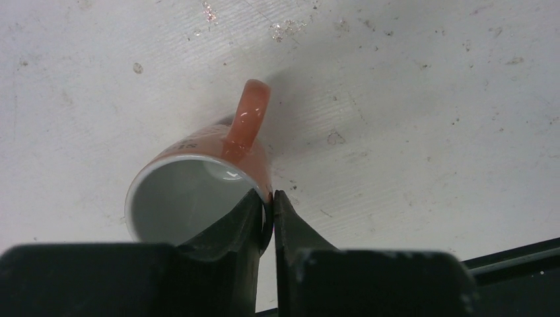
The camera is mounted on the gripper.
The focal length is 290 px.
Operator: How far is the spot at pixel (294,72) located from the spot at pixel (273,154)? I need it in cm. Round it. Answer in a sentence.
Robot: The real-world distance between the spot at pixel (294,72) and the spot at pixel (273,154) is approximately 6 centimetres.
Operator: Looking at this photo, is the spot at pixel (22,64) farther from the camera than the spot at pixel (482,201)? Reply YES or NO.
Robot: NO
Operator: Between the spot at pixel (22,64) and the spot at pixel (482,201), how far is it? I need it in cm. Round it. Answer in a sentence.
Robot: The distance from the spot at pixel (482,201) to the spot at pixel (22,64) is 35 centimetres.
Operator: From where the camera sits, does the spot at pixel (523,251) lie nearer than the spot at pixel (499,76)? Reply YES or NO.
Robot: NO
